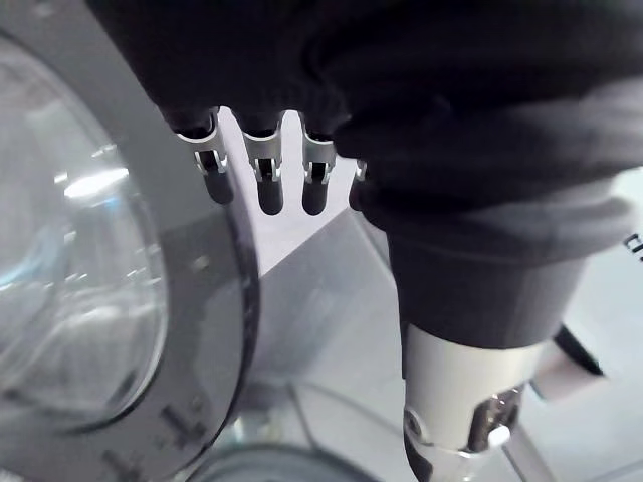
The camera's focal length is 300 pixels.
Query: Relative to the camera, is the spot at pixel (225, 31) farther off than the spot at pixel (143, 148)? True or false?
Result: False.
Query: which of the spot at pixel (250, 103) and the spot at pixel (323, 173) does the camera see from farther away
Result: spot at pixel (323, 173)
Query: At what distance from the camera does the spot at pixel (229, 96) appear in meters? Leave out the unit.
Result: 0.082
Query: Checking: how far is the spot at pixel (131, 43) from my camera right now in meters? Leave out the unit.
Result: 0.073
